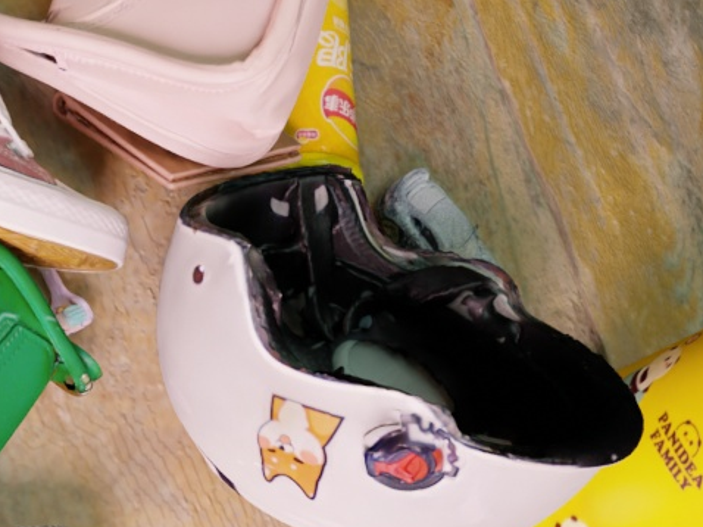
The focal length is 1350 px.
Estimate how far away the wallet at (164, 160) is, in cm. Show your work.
Edge pixels: (52, 108), (301, 154)
Real span ≈ 14.8 cm
Span in the image = √((301 − 52)² + (154 − 108)²) = 253 px
Depth = focal length × real span ÷ span in the image = 1350 × 14.8 ÷ 253 = 79.0 cm
